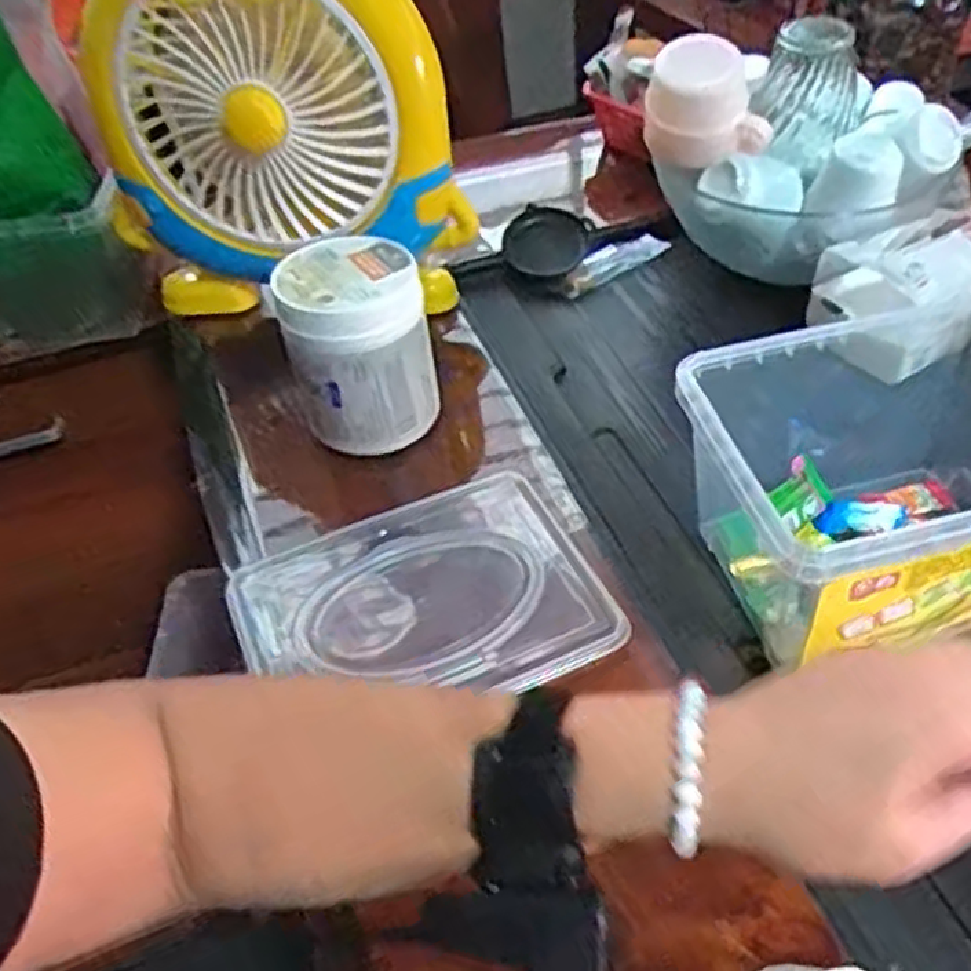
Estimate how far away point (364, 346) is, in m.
0.547
